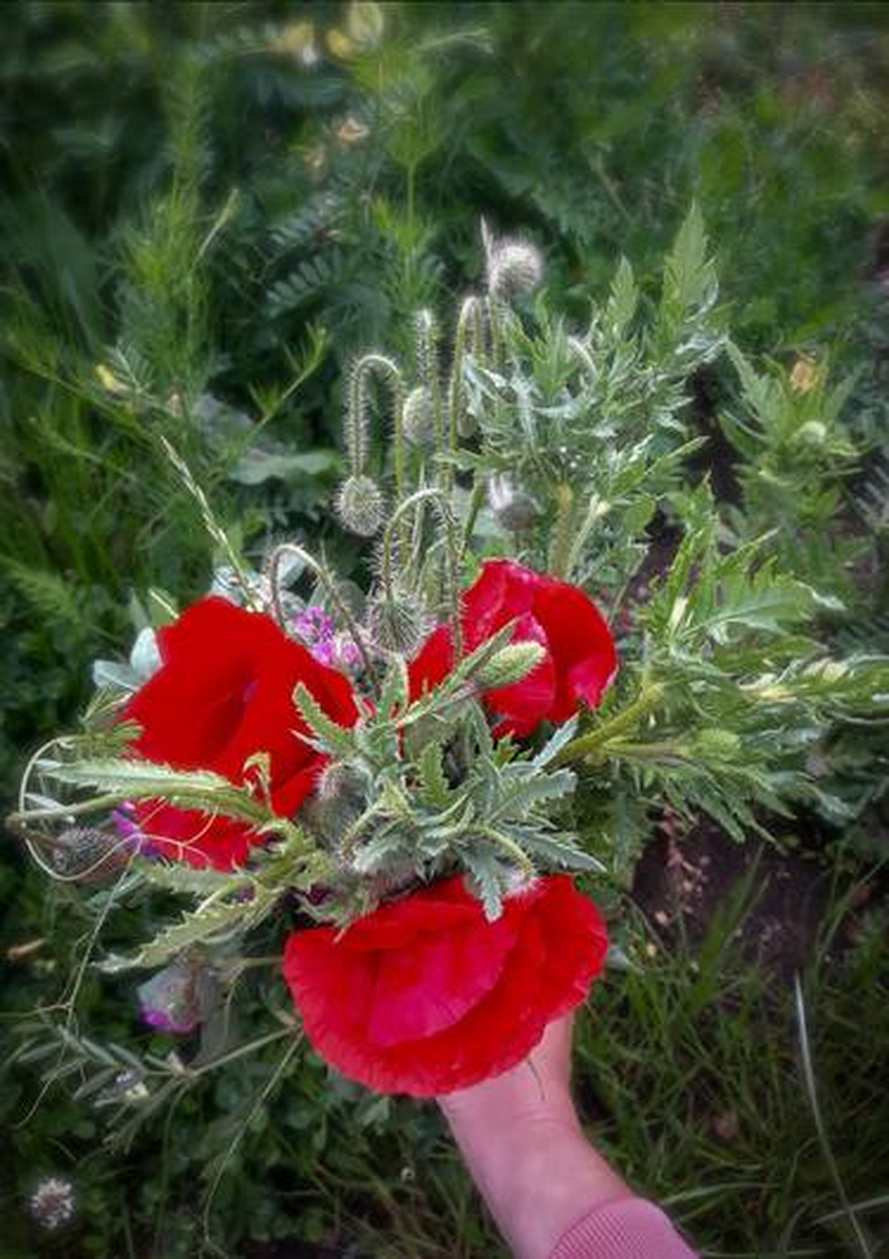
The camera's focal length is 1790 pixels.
If you stretched a string from the red poppy flower at (444, 982) straight to the serrated leaf at (183, 935), how long would it be? around 2.7 inches
Would you say the curved stem at (328, 589) or the spot at pixel (10, 1051) is farther from the camera? the spot at pixel (10, 1051)
Now find how far the curved stem at (328, 589) is from the spot at pixel (432, 930). around 3.8 inches
Depth reading at the red poppy flower at (444, 982)? around 18.3 inches
How far off is the serrated leaf at (183, 935) from whoever took this picture? around 17.6 inches
Which one is farther, camera-wise: the spot at pixel (468, 1058) or the spot at pixel (596, 807)? the spot at pixel (596, 807)
Is the spot at pixel (432, 930) less than 10 inches away from where the picture was taken? Write 1 for yes and 0 for no. 0
